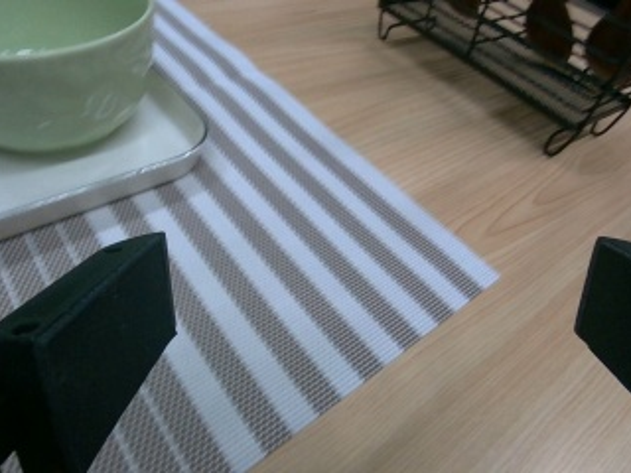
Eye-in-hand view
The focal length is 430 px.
Q: Quick one: the grey striped placemat at (x=312, y=267) or pixel (x=269, y=48), which is farther out from the camera?
A: Pixel (x=269, y=48).
Q: distance from camera to the pale green bowl at (x=24, y=67), in millimeters?
A: ~172 millimeters.
Q: Of pixel (x=381, y=146) and pixel (x=316, y=38), which lies nearer to the camera?
A: Pixel (x=381, y=146).
